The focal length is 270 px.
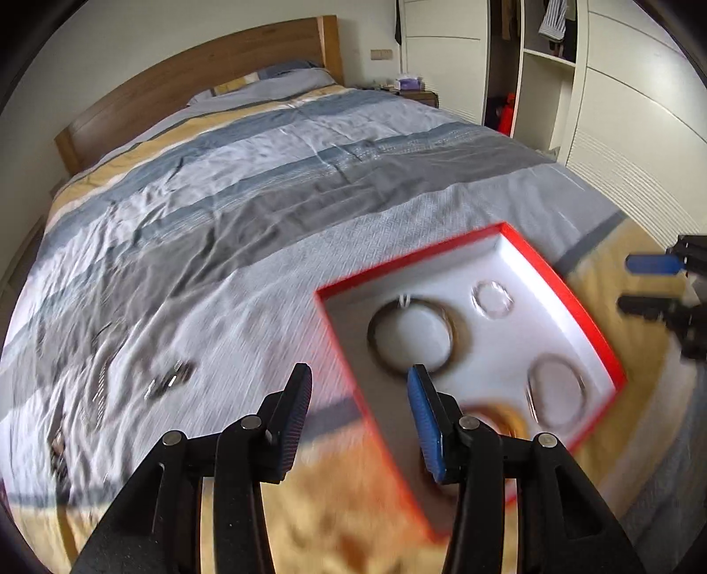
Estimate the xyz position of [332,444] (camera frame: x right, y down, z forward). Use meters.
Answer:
(-0.019, 0.103, 0.175)

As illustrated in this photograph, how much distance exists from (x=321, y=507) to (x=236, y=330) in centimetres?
17.2

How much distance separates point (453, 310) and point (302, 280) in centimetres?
14.9

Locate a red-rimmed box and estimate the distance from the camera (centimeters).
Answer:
[566,294], 19.6 centimeters

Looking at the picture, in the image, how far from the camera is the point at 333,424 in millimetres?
185

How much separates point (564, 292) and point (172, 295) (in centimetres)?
41.7

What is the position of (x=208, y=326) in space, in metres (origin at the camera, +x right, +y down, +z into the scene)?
(-0.152, 0.026, 0.244)

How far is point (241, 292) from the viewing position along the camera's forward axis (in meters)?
0.267

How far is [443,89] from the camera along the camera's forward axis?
1.242m

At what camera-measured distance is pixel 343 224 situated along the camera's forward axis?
314 millimetres

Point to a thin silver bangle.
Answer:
(557, 391)

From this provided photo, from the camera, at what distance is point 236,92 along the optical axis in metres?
0.954

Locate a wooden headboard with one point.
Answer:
[199, 88]

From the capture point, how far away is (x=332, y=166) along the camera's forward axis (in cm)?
42.8

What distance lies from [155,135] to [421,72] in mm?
1616

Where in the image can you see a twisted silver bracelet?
[493,300]

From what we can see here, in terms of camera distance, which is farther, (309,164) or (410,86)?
(410,86)

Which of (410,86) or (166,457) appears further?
(410,86)

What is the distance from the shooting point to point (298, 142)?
1.752ft

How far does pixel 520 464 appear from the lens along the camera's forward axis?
60 millimetres

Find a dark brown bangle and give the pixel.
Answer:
[416,336]

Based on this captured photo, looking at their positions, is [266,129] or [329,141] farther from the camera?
[266,129]
